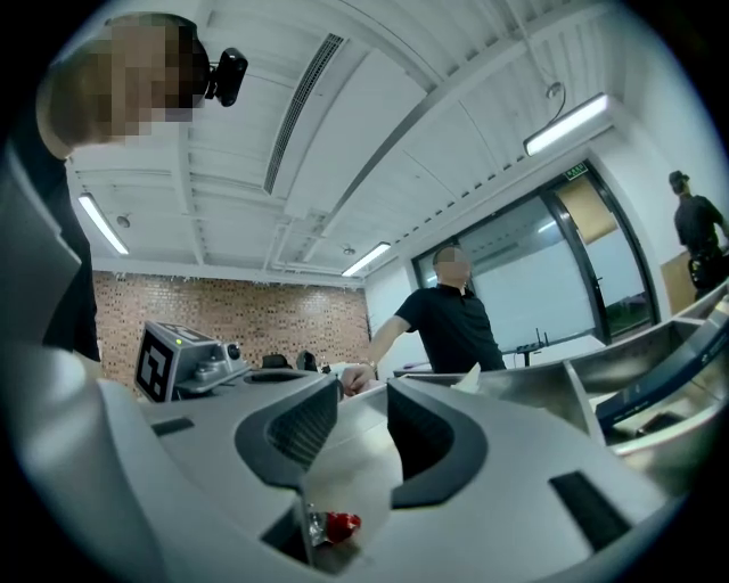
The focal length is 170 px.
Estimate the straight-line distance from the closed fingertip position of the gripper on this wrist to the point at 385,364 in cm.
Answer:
435.4

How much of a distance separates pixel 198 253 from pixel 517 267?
542.3 cm

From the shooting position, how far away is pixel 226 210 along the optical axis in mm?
1870

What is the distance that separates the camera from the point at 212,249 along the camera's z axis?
8.465 ft

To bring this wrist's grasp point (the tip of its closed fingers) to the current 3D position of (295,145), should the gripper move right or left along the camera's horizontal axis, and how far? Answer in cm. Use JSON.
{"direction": "left", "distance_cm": 51.4}

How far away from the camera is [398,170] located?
6.031ft

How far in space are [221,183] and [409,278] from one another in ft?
11.635

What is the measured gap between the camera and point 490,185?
200.4 cm

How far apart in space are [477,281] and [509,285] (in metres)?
0.542

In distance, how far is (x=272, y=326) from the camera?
3518mm

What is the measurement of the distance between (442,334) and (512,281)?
8.457 ft

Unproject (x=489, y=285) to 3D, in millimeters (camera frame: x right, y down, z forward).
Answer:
(2187, -128, 2511)

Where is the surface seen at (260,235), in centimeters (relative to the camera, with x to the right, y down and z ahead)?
(-161.2, -94.7, 254.6)

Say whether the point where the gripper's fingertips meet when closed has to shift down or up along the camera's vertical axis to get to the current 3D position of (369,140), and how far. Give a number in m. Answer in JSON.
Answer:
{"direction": "up", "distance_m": 1.324}

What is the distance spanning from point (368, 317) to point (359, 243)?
2246 millimetres

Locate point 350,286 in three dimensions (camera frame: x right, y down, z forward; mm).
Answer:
(-241, -180, 4827)

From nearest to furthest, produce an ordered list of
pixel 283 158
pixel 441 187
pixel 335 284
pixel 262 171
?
pixel 283 158 < pixel 262 171 < pixel 441 187 < pixel 335 284

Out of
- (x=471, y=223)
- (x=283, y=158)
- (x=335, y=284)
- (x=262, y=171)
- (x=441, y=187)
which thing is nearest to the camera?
(x=283, y=158)

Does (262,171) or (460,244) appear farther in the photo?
(460,244)

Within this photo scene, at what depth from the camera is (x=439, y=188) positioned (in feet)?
7.148

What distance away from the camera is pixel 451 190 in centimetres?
223.0

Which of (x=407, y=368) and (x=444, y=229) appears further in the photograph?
(x=444, y=229)

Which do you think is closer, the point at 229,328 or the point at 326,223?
the point at 326,223

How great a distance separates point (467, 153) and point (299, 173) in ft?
6.600

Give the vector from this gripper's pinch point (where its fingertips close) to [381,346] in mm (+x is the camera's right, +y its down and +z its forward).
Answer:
(88, 144, 509)

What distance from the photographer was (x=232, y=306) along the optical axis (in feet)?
10.406

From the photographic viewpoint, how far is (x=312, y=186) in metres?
1.556
